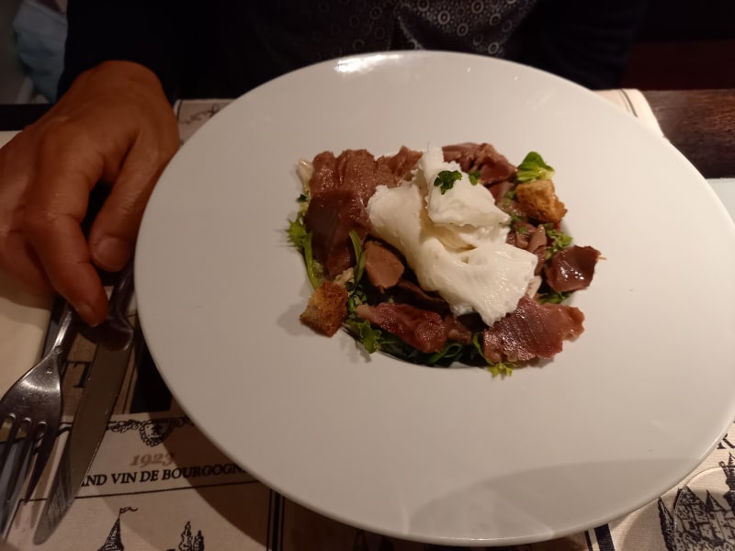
what depth is the knife seen at (x=91, y=409) at
(in millimetres) Format: JSON
Answer: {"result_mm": 283}
camera to the surface at (x=288, y=192) distance pls
(in millimetres) Format: JSON
Answer: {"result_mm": 336}
From the crouton seen at (x=326, y=309), how far is the knife seen at (x=91, y=409)? (in millimetres) Format: JSON
Answer: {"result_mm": 115}
Could you check which is nearer to the camera, the crouton seen at (x=326, y=309) or the surface at (x=344, y=121)? Format: JSON
Answer: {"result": "crouton seen at (x=326, y=309)"}
Not the pixel distance, the real one: how far is the cooked meat slice seen at (x=532, y=331) from the surface at (x=288, y=192)? (in millimetres) Format: JSON
Answer: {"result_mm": 146}
